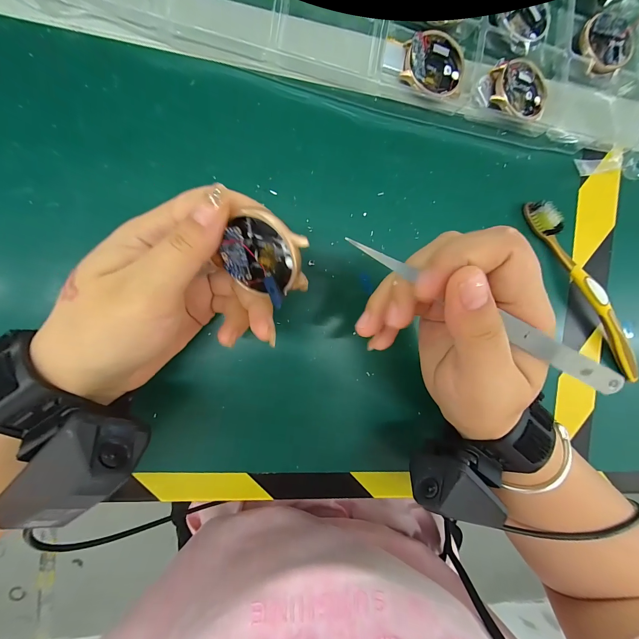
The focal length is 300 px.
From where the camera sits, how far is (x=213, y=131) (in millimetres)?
200

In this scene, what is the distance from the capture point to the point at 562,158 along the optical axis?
239mm

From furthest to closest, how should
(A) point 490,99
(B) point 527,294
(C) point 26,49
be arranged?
(A) point 490,99 → (C) point 26,49 → (B) point 527,294

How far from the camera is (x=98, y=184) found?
190mm

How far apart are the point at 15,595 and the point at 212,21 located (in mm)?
1441

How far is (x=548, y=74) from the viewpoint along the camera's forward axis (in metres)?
0.236

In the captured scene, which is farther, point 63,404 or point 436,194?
point 436,194

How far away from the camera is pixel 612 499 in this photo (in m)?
0.201

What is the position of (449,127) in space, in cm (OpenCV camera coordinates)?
(10.0, -14.8, 22.7)

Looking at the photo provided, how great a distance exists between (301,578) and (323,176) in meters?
0.253

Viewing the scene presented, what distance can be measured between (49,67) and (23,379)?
0.196 metres

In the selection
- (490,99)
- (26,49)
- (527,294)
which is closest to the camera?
(527,294)

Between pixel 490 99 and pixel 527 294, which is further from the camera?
pixel 490 99

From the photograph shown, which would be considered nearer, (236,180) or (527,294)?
(527,294)

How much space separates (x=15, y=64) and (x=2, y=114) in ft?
0.102

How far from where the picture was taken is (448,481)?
0.528 ft

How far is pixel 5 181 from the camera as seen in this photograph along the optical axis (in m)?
0.179

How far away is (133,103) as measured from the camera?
0.634 ft

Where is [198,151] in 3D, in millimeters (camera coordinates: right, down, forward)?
(-81, -113, 198)

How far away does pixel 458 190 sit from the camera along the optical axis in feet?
0.755

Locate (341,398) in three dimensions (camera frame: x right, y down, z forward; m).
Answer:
(0.020, 0.073, 0.271)

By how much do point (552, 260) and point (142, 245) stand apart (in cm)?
29.4

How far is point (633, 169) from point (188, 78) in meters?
0.347
